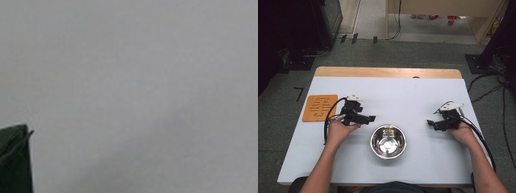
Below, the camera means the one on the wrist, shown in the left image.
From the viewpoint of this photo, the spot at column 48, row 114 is 156 mm away.
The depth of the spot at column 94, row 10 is 183 mm.
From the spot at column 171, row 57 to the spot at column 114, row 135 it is 45 mm.
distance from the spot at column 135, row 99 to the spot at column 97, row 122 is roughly 19 mm
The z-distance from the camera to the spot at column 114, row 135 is 157 mm.
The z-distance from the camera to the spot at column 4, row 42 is 167 mm.
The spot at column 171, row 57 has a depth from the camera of 178 mm.
